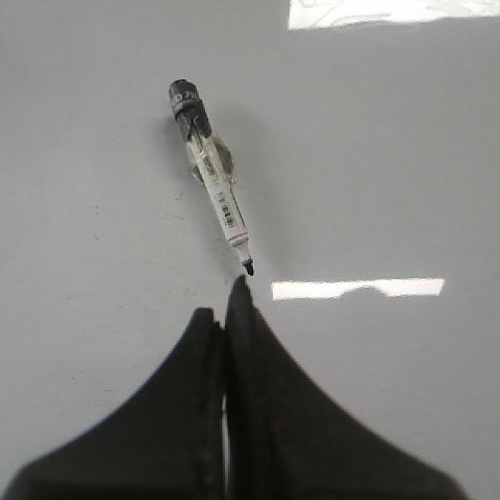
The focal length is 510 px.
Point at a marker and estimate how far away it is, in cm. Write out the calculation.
Position in the image: (214, 189)
Endpoints: (184, 79), (245, 273)
Apparent size = sqrt((245 - 184)**2 + (273 - 79)**2) = 203 px
Real size ~ 13.4 cm
Depth = focal length * real size / apparent size = 510 * 13.4 / 203 = 33.7 cm
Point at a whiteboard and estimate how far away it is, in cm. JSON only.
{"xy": [19, 157], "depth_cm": 35.9}
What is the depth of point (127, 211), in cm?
35.1
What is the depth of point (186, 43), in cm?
37.3
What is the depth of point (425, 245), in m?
0.343
